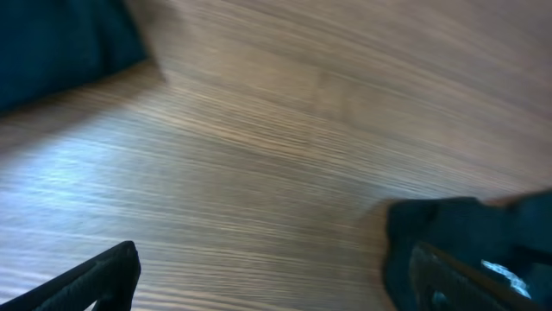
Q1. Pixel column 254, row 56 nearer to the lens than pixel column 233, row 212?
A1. no

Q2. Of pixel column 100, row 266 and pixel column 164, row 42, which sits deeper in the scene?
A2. pixel column 164, row 42

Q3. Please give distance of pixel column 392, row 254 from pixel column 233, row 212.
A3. 15.5 cm

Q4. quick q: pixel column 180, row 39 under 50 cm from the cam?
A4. yes

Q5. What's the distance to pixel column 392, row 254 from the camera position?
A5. 26.2 cm

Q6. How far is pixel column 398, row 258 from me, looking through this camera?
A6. 25.8 cm

